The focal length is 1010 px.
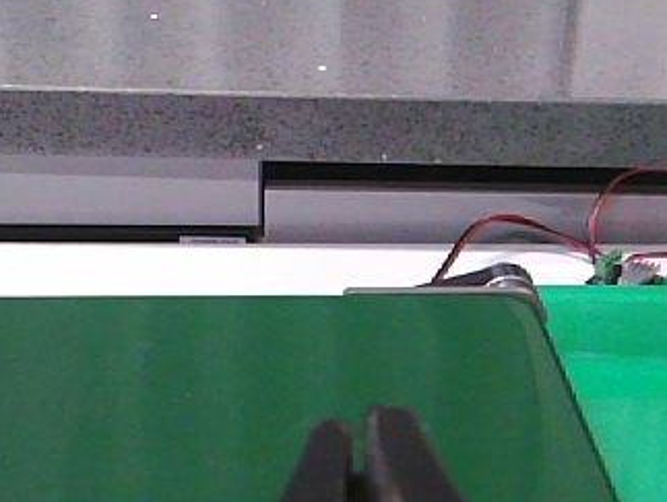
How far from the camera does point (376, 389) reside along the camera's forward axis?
13.03 inches

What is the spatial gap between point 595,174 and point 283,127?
6.60 inches

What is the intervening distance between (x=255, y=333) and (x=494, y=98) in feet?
0.693

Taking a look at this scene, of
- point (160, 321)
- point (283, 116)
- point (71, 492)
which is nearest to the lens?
point (71, 492)

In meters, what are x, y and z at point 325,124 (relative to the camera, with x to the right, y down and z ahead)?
(-0.004, -0.064, 0.509)

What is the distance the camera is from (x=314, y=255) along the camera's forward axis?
21.01 inches

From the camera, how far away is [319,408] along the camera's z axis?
1.057ft

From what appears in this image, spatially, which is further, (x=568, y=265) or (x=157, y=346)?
(x=568, y=265)

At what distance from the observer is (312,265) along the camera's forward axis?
0.523m

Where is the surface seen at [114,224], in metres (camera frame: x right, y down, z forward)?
(-0.117, -0.015, 0.547)

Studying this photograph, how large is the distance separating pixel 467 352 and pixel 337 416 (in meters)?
0.057

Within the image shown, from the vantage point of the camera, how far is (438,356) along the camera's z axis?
34.7 cm

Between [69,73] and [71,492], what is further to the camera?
[69,73]

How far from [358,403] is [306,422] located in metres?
0.019

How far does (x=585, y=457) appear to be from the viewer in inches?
11.91

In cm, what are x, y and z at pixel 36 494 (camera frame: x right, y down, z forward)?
(-8.3, 6.8, 28.8)

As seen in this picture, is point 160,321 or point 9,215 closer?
point 160,321

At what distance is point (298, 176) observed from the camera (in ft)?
1.802

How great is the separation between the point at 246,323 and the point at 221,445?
6.4cm

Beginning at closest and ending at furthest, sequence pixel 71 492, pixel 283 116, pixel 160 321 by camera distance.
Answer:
1. pixel 71 492
2. pixel 160 321
3. pixel 283 116

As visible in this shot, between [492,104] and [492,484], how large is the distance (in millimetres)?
257

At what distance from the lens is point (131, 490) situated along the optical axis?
0.290m

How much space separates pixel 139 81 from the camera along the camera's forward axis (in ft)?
1.684
